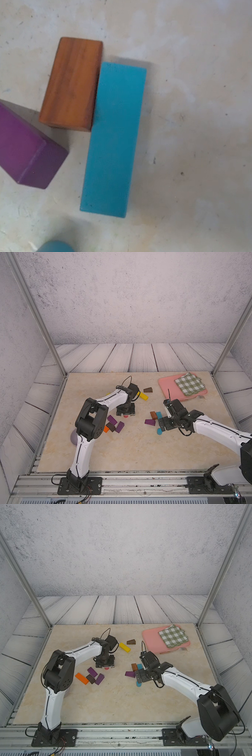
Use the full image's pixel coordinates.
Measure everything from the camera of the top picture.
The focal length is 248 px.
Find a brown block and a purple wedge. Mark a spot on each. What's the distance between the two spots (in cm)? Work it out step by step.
Brown block: pixel (72, 84), depth ~ 15.6 cm
Purple wedge: pixel (18, 143), depth ~ 15.2 cm
Offset across the image ~ 4.7 cm
Depth offset = 15.6 - 15.2 = 0.4 cm
Total distance = sqrt(offset across the image**2 + depth offset**2) = sqrt(4.7**2 + 0.4**2) = 4.7 cm
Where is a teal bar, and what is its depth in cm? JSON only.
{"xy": [113, 138], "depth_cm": 15.6}
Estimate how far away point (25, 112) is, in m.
0.171
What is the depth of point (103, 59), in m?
0.172
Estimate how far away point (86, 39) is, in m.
0.167
